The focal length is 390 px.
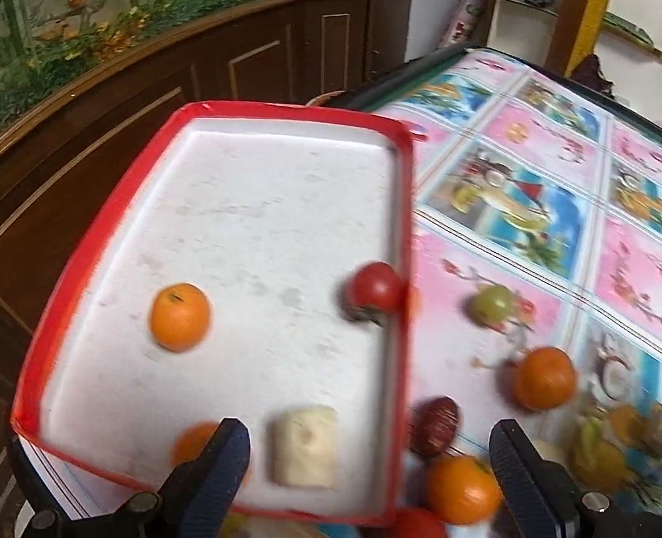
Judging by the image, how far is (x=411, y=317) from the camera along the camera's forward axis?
7.23 inches

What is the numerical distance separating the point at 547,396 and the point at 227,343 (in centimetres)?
17.0

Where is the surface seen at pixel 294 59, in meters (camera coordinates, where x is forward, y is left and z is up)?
(1.214, 0.141, 0.739)

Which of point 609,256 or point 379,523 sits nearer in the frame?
point 379,523

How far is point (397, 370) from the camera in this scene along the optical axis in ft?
0.610

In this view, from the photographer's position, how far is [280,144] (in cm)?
31.5

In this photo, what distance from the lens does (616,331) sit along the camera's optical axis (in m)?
0.209

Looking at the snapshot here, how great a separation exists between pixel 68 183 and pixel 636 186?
3.287 feet

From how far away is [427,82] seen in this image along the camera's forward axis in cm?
42.8

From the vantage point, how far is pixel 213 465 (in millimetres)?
80

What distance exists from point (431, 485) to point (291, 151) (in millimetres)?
263

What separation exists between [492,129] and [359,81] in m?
1.205

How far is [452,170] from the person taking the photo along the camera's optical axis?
311 millimetres

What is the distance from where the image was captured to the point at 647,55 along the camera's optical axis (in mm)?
918

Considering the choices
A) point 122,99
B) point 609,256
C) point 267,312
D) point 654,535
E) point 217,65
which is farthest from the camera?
point 217,65

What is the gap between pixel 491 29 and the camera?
3.748 feet

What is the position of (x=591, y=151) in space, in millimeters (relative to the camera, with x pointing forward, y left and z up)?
(368, -302, 153)

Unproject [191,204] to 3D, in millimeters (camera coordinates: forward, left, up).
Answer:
(266, 101, 48)

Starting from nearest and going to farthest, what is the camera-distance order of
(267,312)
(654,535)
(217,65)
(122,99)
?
(654,535) → (267,312) → (122,99) → (217,65)

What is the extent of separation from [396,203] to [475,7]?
1393 mm

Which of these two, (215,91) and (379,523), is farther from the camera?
(215,91)

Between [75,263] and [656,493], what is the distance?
0.376 meters

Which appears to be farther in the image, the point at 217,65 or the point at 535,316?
the point at 217,65
